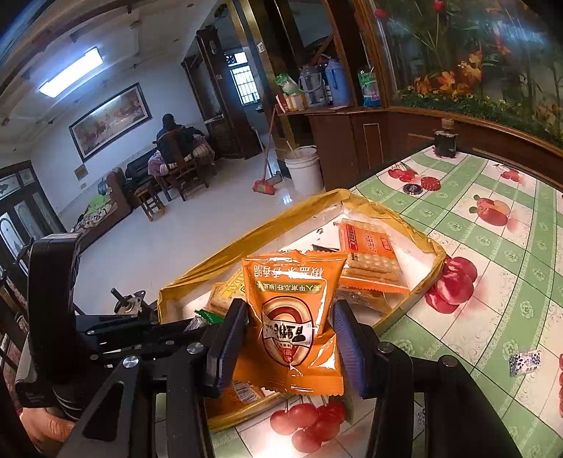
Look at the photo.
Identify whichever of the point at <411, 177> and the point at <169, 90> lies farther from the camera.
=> The point at <169, 90>.
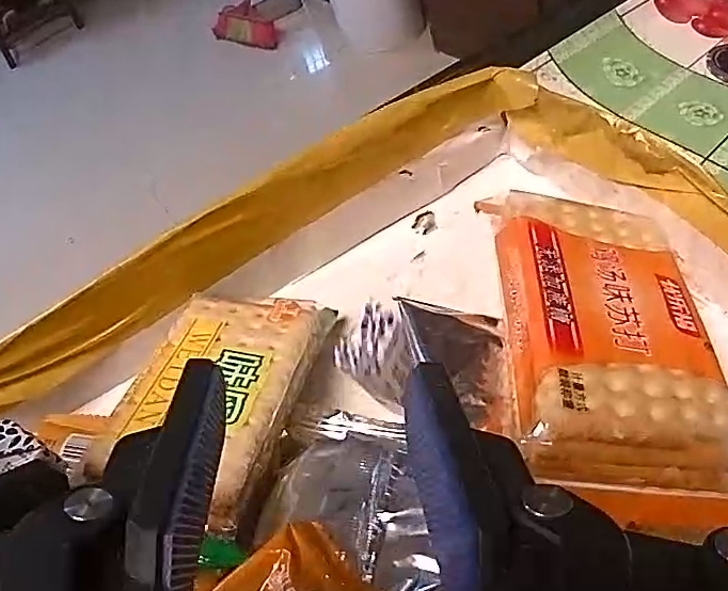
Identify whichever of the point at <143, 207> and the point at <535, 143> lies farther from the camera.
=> The point at <143, 207>.
